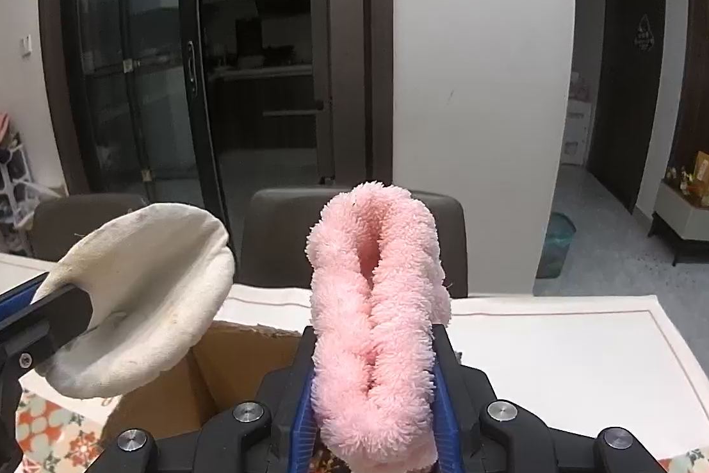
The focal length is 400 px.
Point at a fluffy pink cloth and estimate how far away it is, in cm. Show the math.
Location: (379, 296)
Opposite edges: (316, 333), (430, 329)
Apparent size = √((430 - 316)² + (333 - 329)²) = 114 px
True size ≈ 3.0 cm
Distance from the camera = focal length × true size / apparent size = 400 × 3.0 / 114 = 10.5 cm
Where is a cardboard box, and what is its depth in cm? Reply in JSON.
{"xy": [223, 372], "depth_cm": 32.2}
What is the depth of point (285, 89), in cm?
310.1
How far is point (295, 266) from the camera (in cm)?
63.7
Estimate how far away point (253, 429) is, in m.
0.072
